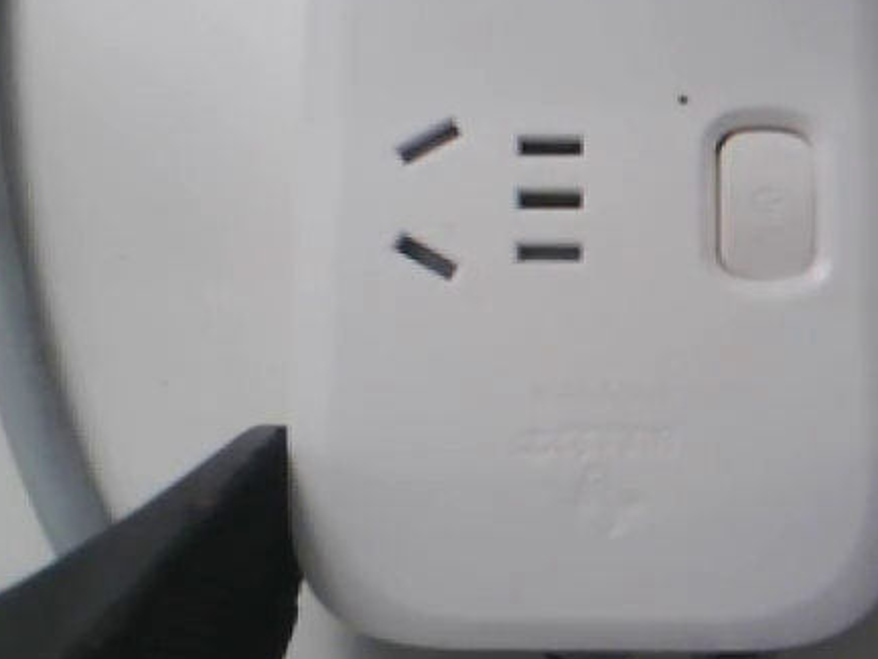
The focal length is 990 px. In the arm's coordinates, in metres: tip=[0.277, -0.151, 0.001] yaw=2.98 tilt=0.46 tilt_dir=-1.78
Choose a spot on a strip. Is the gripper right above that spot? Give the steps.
Strip: at (591, 436)
Where the gripper would land: (600, 533)
Gap right in the picture: about -0.001 m
Gap up in the picture: about 0.012 m
Picture right, in the arm's axes = (cos(yaw), sin(yaw)) = (cos(2.98), sin(2.98)) = (-0.987, 0.161)
Picture up, in the arm's axes = (-sin(yaw), cos(yaw)) = (-0.161, -0.987)
Move = gap right * picture right + gap up * picture up = -0.001 * (-0.987, 0.161) + 0.012 * (-0.161, -0.987) = (-0.001, -0.012) m
New position = tip + move = (0.277, -0.151) + (-0.001, -0.012) = (0.276, -0.163) m
Distance to move = sqrt((-0.001)^2 + (-0.012)^2) = 0.012 m
Lined up (within 0.02 m)? 0.012 < 0.02, so yes
